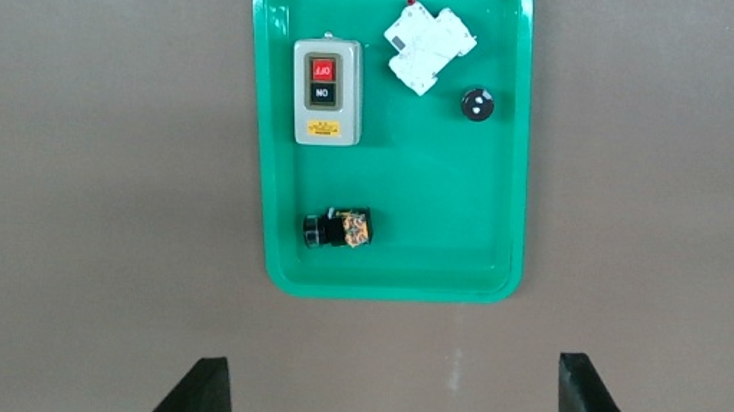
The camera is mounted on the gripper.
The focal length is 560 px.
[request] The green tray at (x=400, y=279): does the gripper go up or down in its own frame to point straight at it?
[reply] Down
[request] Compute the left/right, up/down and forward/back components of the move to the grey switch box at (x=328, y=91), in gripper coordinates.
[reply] 3.4 in to the left, 3.6 in up and 14.0 in forward
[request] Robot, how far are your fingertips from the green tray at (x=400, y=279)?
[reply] Approx. 16.8 in
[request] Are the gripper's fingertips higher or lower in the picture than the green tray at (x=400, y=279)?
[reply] Lower
